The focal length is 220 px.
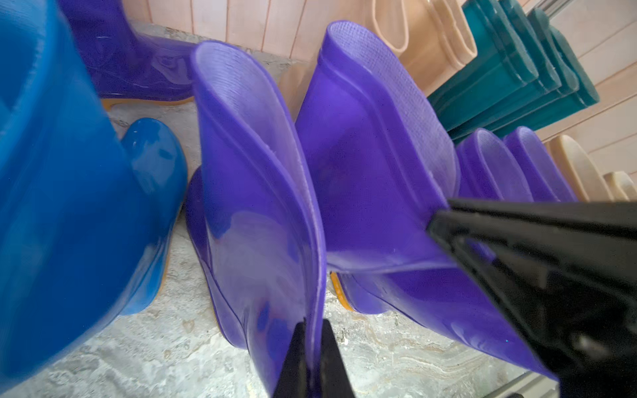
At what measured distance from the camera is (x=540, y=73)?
1.006ft

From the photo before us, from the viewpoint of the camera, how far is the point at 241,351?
0.970 feet

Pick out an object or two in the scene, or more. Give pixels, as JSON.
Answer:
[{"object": "upright purple rain boot", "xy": [255, 193]}]

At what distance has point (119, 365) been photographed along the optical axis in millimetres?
250

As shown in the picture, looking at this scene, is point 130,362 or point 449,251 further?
point 130,362

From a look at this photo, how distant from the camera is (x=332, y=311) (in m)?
0.359

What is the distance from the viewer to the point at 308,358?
0.070m

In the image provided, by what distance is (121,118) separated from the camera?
1.106 ft

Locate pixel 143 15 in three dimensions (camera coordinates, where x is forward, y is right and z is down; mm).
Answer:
(414, -314, -329)

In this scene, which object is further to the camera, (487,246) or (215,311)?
(215,311)

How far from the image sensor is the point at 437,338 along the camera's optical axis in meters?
0.418

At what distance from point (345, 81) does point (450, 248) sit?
0.328 ft

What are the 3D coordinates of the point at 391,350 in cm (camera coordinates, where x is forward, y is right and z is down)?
(37.6, 13.3, 23.3)

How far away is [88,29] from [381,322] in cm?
54.4

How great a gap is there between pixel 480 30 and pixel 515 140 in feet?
0.737

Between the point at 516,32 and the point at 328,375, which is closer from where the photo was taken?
the point at 328,375

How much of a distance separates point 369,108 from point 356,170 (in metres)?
0.037

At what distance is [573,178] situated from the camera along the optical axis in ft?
0.743
